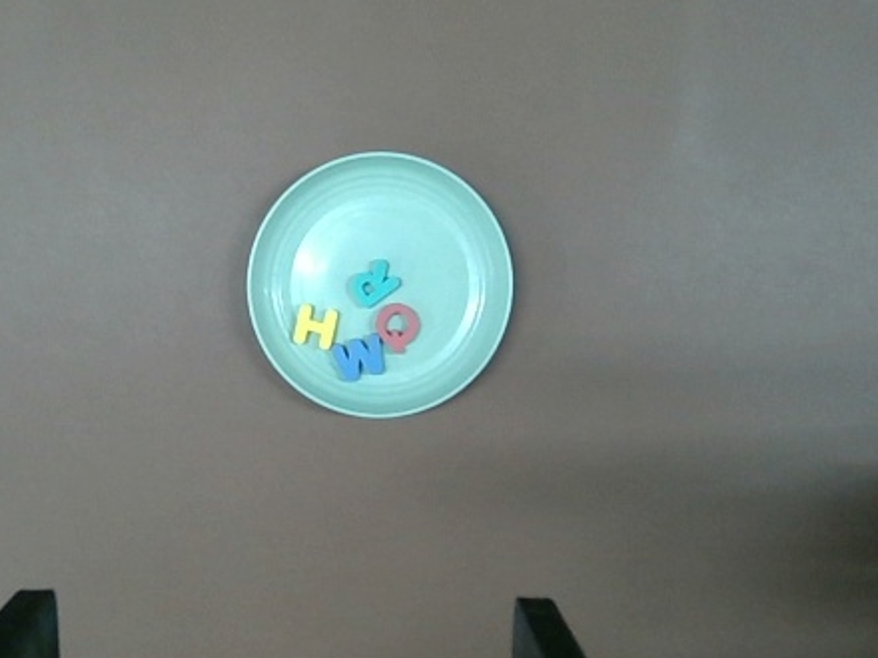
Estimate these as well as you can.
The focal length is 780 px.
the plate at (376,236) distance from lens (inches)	23.6
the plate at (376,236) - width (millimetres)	198
